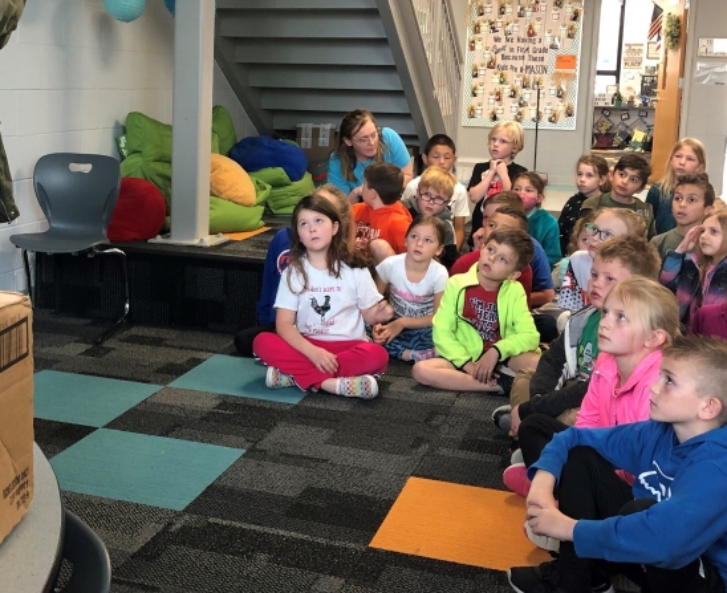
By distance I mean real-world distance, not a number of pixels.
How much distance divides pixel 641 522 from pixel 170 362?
238 centimetres

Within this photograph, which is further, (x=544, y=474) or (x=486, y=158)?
(x=486, y=158)

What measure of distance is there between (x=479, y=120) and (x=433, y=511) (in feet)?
25.9

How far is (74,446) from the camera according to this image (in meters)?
2.97

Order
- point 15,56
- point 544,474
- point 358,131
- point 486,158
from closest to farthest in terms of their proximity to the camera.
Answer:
point 544,474, point 15,56, point 358,131, point 486,158

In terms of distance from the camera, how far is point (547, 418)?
2.64m

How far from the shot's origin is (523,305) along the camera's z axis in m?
3.68

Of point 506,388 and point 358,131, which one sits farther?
point 358,131

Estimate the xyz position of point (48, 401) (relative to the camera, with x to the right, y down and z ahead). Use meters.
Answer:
(-1.07, 0.36, 3.37)

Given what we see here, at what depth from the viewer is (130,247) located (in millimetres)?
4576

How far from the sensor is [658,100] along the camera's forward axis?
1056 centimetres

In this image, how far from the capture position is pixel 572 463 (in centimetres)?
219

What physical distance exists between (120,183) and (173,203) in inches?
14.8

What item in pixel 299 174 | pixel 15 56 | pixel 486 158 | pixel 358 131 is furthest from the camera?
pixel 486 158

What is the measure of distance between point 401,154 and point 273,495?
326 centimetres

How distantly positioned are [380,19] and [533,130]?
4.48 m

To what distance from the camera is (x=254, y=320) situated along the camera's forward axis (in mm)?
4444

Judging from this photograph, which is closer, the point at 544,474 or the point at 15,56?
the point at 544,474

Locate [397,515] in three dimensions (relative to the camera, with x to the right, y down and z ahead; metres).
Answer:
(0.08, 0.56, 2.60)

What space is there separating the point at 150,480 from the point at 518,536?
99 centimetres

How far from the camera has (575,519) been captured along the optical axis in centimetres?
211

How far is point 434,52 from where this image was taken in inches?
248

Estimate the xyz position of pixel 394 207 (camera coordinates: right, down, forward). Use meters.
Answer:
(0.15, -0.42, 4.70)
